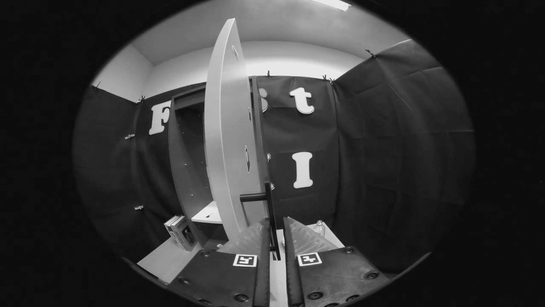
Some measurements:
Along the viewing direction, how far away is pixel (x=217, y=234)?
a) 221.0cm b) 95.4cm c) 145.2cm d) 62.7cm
d
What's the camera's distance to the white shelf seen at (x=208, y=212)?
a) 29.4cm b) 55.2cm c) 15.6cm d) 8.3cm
b
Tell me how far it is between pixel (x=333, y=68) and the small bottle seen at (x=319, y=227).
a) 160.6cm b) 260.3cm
a
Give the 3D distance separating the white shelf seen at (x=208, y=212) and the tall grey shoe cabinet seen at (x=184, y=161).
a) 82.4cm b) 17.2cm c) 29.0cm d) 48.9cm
c
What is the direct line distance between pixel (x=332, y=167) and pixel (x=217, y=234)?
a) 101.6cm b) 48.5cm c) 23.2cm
a
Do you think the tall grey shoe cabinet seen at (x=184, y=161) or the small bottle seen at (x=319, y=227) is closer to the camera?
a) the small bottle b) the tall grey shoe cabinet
b
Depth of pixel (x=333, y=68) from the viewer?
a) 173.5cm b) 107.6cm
b
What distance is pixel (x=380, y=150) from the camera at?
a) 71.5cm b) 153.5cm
a
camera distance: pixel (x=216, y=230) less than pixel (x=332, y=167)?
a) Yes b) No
a
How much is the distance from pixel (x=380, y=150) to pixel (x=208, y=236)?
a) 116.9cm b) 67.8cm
a
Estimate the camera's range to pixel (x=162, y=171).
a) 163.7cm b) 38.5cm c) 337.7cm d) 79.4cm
d
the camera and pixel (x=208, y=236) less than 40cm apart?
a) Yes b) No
b
